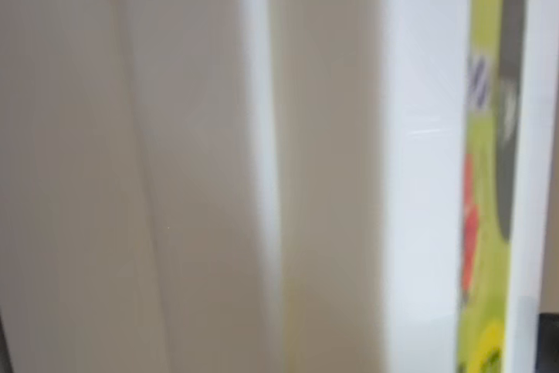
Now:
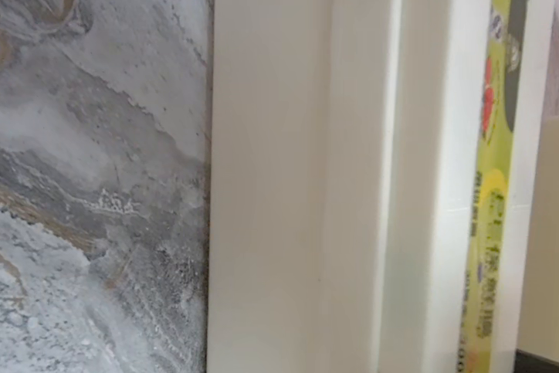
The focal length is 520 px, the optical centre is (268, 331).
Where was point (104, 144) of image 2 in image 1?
out of view
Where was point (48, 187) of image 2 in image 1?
out of view
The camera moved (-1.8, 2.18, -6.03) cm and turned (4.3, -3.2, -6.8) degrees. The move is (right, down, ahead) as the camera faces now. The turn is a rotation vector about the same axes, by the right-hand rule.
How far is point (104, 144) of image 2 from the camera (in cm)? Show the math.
In image 1: out of view, so can't triangulate
Depth ≈ 16.0 cm
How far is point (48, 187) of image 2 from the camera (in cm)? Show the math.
In image 1: out of view, so can't triangulate
Depth ≈ 14.9 cm
